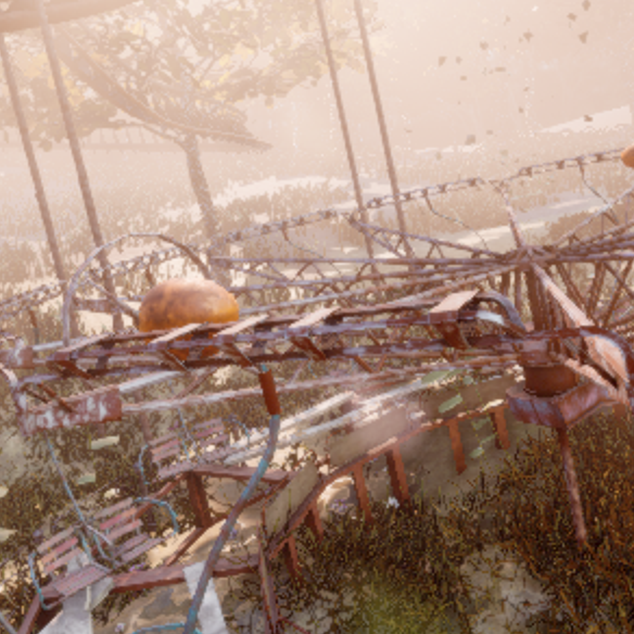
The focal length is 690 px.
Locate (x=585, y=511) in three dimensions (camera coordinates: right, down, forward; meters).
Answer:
(3.04, 2.16, 7.96)

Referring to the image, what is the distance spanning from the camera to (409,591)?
25.3 feet

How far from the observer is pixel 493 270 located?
6610 millimetres

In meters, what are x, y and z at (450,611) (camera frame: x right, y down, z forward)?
(1.44, 3.08, 7.66)

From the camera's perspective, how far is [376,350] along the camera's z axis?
2.29 m

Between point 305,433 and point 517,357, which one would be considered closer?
point 517,357

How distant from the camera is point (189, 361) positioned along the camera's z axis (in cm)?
268

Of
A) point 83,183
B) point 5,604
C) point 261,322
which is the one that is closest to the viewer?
point 261,322

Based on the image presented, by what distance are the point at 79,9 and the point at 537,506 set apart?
1238 cm

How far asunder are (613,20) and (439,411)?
53.1m

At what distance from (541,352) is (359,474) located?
4.07 m

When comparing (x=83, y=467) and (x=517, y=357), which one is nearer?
(x=517, y=357)

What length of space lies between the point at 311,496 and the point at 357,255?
23.7 meters

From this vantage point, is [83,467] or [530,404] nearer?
[530,404]

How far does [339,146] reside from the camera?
6158 cm

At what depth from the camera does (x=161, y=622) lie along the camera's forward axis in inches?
340

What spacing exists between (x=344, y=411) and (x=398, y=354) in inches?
258

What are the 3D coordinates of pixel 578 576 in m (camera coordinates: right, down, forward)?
(2.71, 2.64, 7.34)

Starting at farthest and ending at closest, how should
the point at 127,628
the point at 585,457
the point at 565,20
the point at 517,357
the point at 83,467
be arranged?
the point at 565,20
the point at 83,467
the point at 585,457
the point at 127,628
the point at 517,357

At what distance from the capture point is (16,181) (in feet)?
221

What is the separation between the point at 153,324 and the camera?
365cm

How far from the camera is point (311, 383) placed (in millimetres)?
4508

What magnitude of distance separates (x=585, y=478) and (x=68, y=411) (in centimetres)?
758
